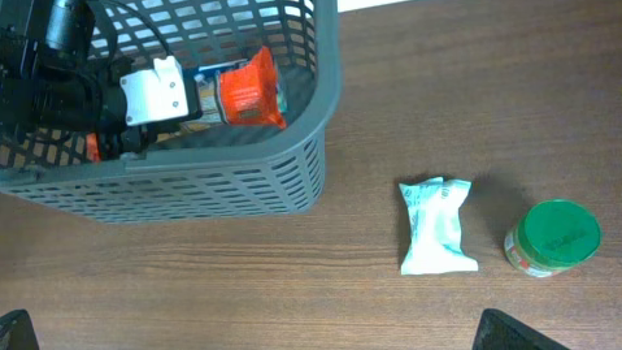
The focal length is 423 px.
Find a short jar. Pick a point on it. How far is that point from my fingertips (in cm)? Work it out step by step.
Where the fingertips would meet: at (257, 332), depth ≈ 9.5 cm
Short jar: at (552, 237), depth ≈ 41.8 cm
Forward = object depth − fingertip depth = 41.8 − 9.5 = 32.3 cm
Right of the fingertips ≈ 29.4 cm
Down from the fingertips ≈ 2.5 cm
Distance = √(forward² + right² + down²) = √(32.3² + 29.4² + 2.5²) = 43.7 cm
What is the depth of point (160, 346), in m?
0.56
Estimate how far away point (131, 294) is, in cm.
60.3
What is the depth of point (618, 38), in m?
0.56
